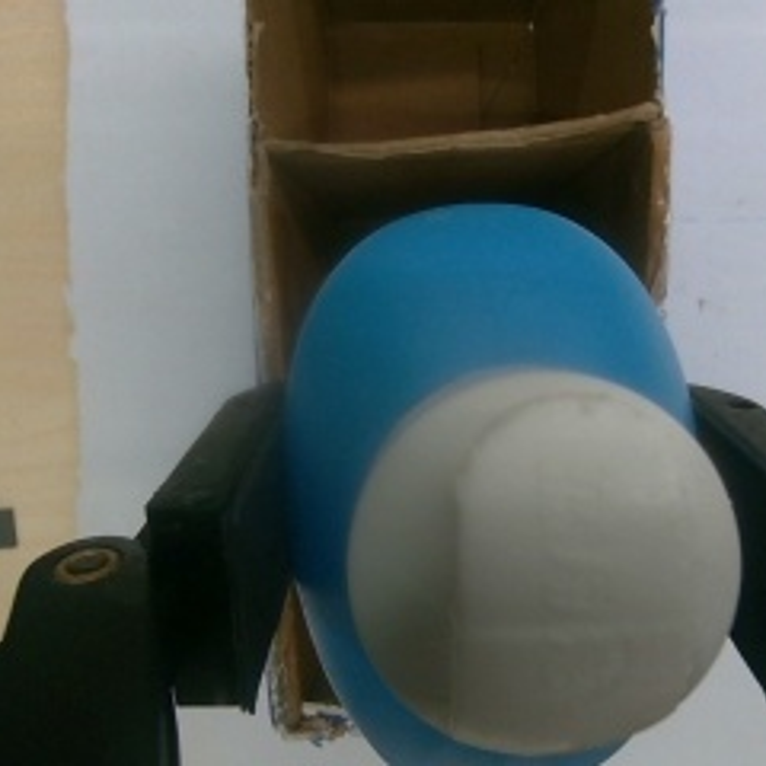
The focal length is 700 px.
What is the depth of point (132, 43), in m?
0.333
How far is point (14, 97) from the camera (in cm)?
34.1
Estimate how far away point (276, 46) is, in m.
0.180
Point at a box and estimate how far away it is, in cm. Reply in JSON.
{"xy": [435, 103], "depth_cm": 31.5}
